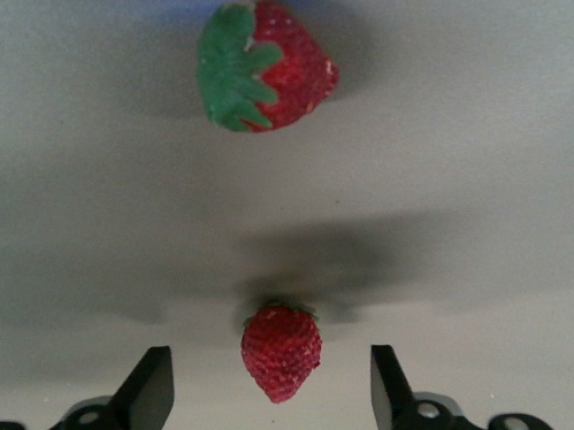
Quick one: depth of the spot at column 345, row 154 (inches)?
Roughly 5.5in from the viewpoint.
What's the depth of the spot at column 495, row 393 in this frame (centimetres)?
21.9cm from the camera.
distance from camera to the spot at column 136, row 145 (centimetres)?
14.1cm, roughly.
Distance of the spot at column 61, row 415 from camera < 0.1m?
no
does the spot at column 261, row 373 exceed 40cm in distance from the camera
no
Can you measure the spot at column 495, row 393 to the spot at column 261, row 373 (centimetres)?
About 12.7cm apart.
